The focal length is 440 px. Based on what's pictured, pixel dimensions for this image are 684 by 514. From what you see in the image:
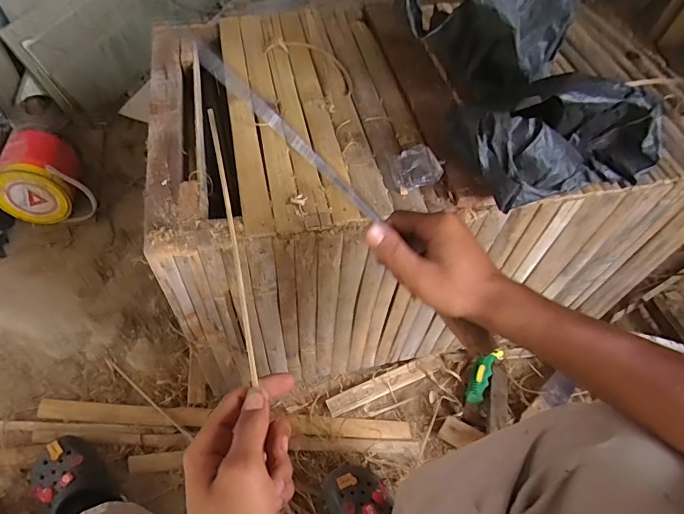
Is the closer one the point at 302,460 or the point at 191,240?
the point at 191,240

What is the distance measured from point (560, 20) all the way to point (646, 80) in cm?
22.1

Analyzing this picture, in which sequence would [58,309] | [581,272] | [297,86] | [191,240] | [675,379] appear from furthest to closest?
[58,309] → [581,272] → [297,86] → [191,240] → [675,379]

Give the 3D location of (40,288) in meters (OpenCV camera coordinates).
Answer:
(-0.633, 0.069, 0.875)

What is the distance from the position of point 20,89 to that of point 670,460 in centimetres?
144.7

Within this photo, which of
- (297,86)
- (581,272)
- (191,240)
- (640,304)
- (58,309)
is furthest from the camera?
(640,304)

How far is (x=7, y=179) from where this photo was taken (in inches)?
35.07

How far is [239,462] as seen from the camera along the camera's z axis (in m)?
0.236

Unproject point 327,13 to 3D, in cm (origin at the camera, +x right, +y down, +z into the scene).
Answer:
(-2.9, -39.6, 77.3)

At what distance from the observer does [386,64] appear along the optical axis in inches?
27.04

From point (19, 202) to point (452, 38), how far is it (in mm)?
912

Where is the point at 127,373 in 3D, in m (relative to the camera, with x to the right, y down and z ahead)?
(-0.413, 0.224, 0.793)

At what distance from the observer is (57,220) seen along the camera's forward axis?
96.3 centimetres

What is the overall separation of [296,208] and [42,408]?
655 millimetres

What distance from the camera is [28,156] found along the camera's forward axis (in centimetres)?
90.7

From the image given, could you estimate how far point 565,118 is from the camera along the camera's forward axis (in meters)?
0.493

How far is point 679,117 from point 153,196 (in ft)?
2.279

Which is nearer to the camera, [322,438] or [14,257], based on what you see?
[322,438]

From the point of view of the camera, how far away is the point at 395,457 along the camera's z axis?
75.0 cm

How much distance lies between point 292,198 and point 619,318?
0.811m

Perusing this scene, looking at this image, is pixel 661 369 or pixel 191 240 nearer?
pixel 661 369

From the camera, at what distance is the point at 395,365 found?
33.06 inches

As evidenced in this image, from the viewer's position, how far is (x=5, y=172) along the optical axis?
34.78 inches
